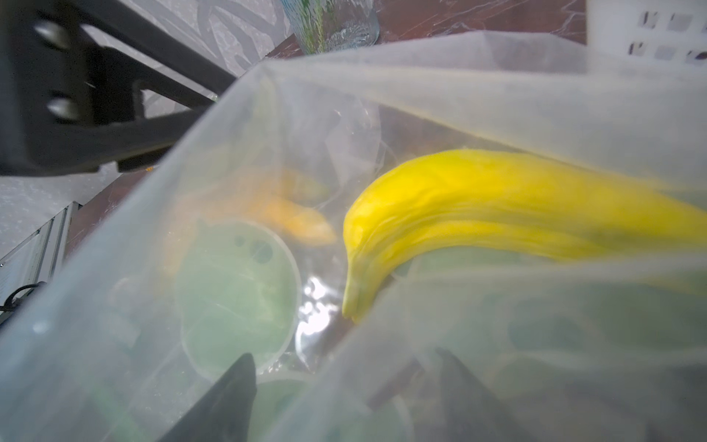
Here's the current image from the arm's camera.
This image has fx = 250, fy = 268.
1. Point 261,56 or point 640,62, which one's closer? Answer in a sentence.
Of point 640,62 and point 261,56, the lower depth value goes to point 640,62.
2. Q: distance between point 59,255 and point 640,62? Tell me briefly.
distance from point 59,255 to point 640,62 is roughly 0.666 m
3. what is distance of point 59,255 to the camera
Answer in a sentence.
From the look of it, point 59,255 is 0.390 m from the camera.
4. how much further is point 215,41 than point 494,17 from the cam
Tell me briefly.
Relative to point 494,17, point 215,41 is further back by 0.217 m.
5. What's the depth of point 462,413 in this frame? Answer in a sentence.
Seen from the camera, point 462,413 lies at a depth of 0.079 m.
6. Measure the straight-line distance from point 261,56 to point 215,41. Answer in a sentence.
The direct distance between point 261,56 and point 215,41 works out to 0.093 m.
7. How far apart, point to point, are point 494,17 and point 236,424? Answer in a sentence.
The segment joining point 494,17 and point 236,424 has a length of 0.414 m.
